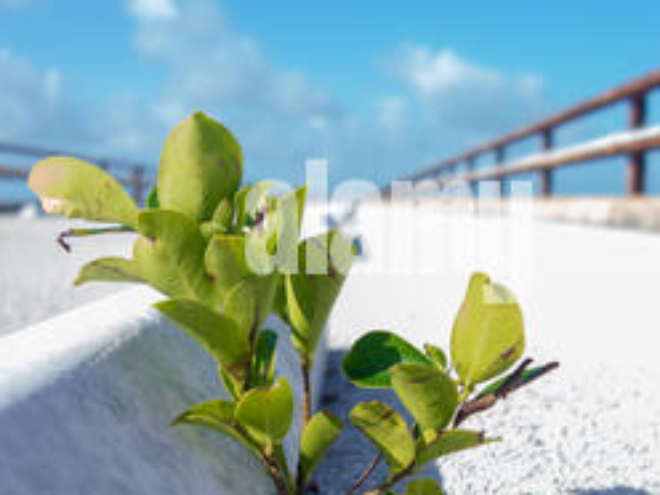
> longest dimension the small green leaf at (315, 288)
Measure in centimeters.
4.6
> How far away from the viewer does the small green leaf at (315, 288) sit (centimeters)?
34.8
